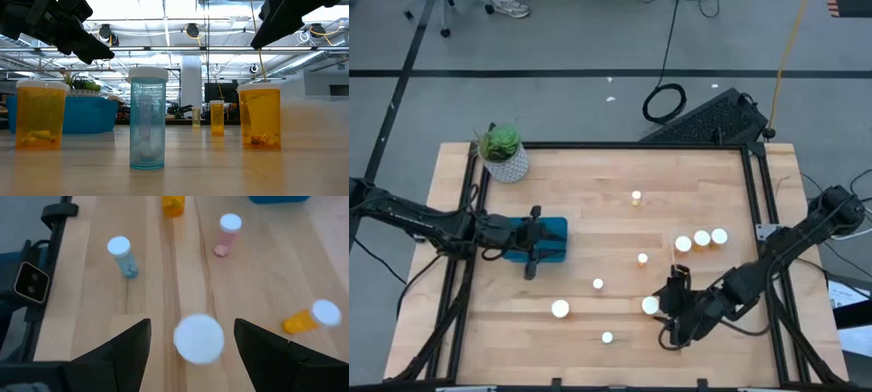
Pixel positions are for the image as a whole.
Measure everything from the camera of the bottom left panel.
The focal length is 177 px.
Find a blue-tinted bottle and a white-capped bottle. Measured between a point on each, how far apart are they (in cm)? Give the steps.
Blue-tinted bottle: pixel (122, 256), depth ≈ 20.7 cm
White-capped bottle: pixel (199, 337), depth ≈ 15.7 cm
Difference across the image ≈ 11.8 cm
Depth difference = 20.7 - 15.7 = 5.0 cm
Total distance = sqrt(difference across the image^2 + depth difference^2) = sqrt(11.8^2 + 5.0^2) = 12.8 cm
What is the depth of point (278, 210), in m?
0.307
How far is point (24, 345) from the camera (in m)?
0.216
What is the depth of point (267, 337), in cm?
7.7
